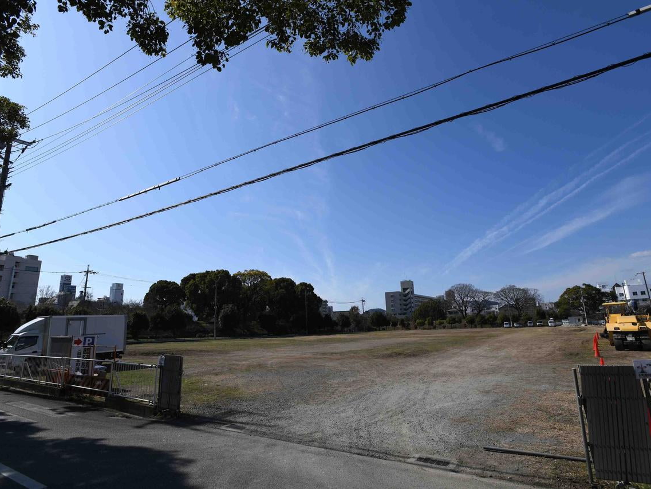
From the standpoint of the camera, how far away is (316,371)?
17.1 m

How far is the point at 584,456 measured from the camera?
5.94 m

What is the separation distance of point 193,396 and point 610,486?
10669 millimetres

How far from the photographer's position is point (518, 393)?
431 inches

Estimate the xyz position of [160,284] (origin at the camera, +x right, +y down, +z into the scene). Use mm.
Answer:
(-34778, 8467, 77242)

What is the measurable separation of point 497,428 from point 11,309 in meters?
52.3

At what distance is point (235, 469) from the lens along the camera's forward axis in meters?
5.39

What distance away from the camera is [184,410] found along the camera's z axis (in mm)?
9839

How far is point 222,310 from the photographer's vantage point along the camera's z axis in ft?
221

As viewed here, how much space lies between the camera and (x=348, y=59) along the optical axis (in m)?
7.73

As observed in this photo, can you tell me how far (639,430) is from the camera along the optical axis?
14.6ft

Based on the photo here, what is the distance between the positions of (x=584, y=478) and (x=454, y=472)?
5.44 ft

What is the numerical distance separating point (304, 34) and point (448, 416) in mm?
8965

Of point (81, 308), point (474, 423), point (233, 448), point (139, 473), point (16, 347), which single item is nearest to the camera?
point (139, 473)

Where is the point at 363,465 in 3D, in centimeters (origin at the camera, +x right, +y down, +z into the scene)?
(59, 340, 566)

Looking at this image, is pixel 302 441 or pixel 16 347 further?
pixel 16 347

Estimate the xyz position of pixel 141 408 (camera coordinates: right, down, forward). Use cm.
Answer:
(-477, 423, 946)

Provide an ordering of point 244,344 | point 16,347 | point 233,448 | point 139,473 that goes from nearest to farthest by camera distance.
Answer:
point 139,473 < point 233,448 < point 16,347 < point 244,344

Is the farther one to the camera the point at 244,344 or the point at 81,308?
the point at 81,308

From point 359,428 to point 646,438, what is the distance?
16.1 ft

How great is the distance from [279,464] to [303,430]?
2252mm

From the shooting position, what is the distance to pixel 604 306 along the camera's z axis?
24639 mm

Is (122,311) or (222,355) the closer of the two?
(222,355)
